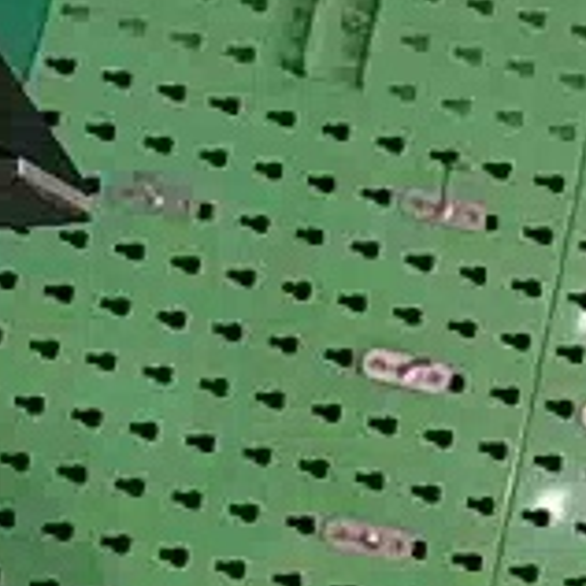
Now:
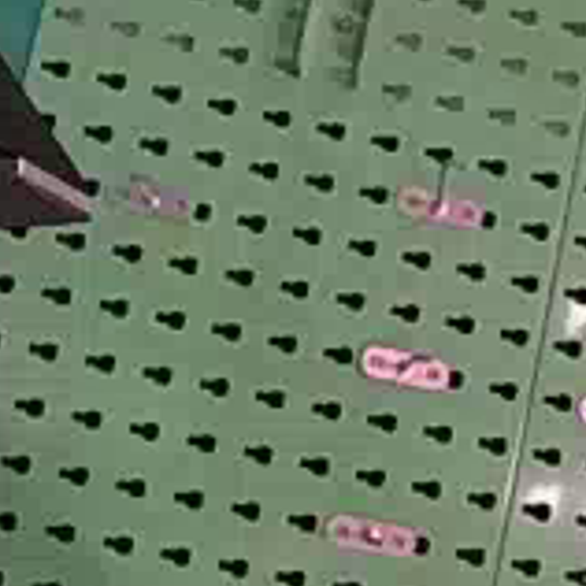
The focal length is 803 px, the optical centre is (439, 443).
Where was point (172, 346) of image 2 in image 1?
[173, 346]
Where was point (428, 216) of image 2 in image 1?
[432, 219]
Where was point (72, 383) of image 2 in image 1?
[72, 381]
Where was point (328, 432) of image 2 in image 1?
[327, 433]
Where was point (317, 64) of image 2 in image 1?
[323, 64]
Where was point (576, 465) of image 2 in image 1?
[577, 471]
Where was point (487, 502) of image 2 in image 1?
[486, 507]
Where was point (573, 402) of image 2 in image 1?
[574, 408]
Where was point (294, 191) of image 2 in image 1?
[297, 191]
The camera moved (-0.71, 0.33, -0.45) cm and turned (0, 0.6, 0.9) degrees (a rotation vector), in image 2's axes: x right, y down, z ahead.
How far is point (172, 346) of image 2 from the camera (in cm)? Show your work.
Same point in image 1: (173, 346)
Lens distortion: small
With the camera's turn undone = (173, 346) rotated by (0, -0.6, -0.9) degrees = (162, 350)
Shift in x = 162 - 172 = -10 px
Pixels from centre = 162 - 439 = -277 px
Depth = (focal length · move right - pixels from centre · move ahead) / shift = (803 · (-0.71) - (-277) · (-0.45)) / (-10) = (-570.13 - 124.65) / (-10) = -694.78 / (-10) = 69.5 cm
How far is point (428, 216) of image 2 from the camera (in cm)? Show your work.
Same point in image 1: (432, 219)
Lens distortion: small
With the camera's turn undone = (432, 219) rotated by (0, -0.6, -0.9) degrees = (420, 219)
Shift in x = 420 - 428 = -8 px, too small to triangulate
Estimated depth ≈ 72.4 cm
